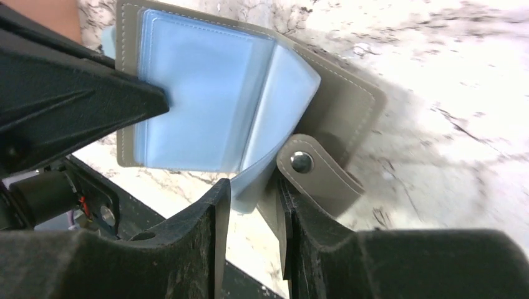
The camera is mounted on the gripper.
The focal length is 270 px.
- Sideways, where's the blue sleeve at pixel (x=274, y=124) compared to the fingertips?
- Right 1.1 cm
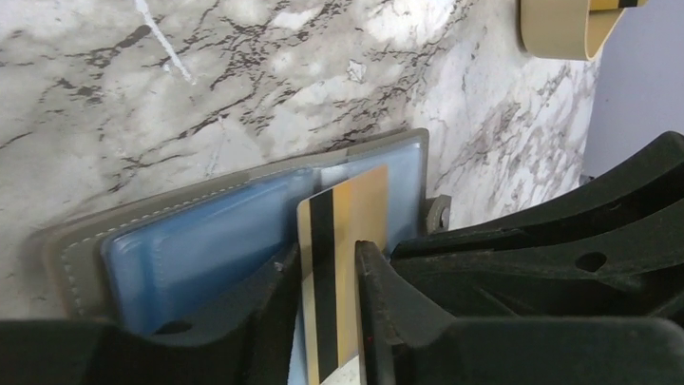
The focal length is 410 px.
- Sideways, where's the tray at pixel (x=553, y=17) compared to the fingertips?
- Right 13.8 cm
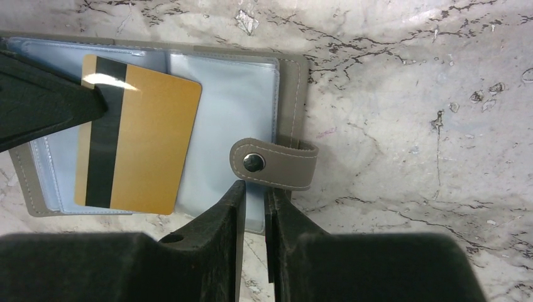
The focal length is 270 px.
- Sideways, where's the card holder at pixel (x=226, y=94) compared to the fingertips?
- Left 1.4 cm
